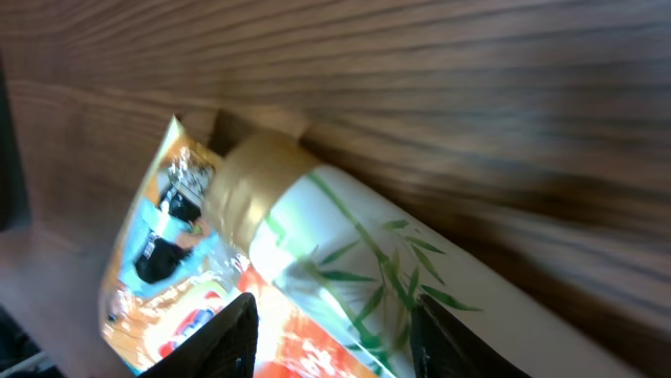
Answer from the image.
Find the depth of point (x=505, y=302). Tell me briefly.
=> Close to 107mm.
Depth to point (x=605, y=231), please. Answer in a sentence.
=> I'd estimate 102mm.
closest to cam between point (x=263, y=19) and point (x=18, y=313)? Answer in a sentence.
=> Point (x=263, y=19) is in front.
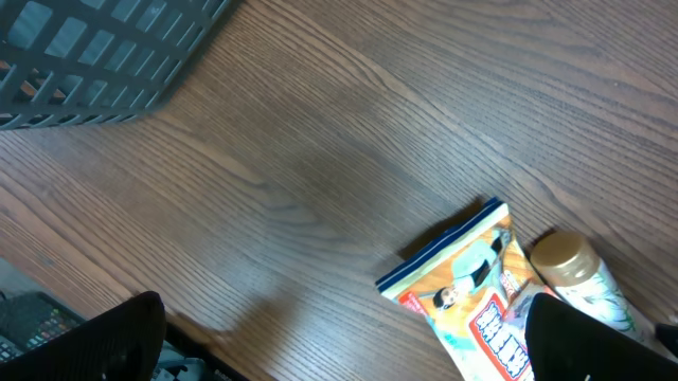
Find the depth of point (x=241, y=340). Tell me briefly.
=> Close to 387mm.
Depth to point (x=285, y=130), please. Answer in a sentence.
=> I'd estimate 354mm.
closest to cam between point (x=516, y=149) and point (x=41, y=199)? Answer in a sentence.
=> Point (x=516, y=149) is in front.
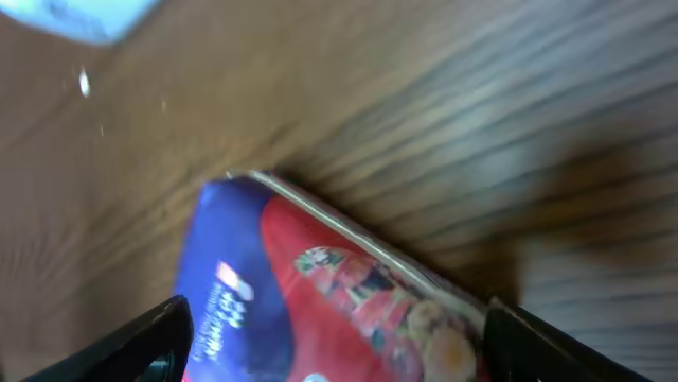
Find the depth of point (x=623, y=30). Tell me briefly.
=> Close to 101mm.
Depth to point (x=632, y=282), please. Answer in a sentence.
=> I'd estimate 107mm.
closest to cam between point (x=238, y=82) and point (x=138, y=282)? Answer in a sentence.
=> Point (x=238, y=82) is in front.
